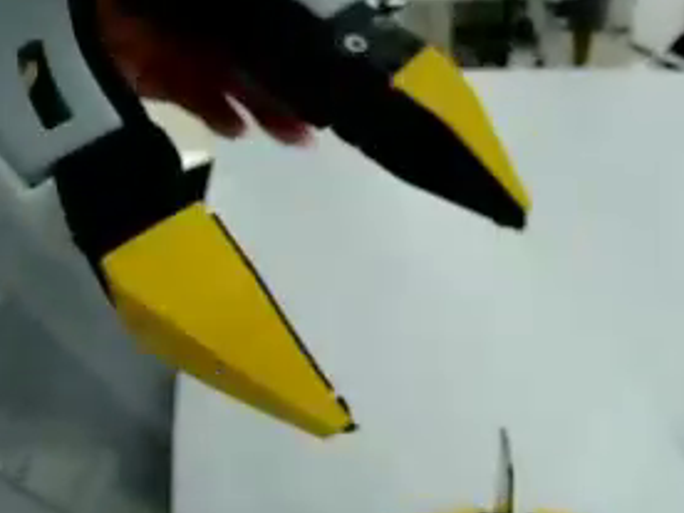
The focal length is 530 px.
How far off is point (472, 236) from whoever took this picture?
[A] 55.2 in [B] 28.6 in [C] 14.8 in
C

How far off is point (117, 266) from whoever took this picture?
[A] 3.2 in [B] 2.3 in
A

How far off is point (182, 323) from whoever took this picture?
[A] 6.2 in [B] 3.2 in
B

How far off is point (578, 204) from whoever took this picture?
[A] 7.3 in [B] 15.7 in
B

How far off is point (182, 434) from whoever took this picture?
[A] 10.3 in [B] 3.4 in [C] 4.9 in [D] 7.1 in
A

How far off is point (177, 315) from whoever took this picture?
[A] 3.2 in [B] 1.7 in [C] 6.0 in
A

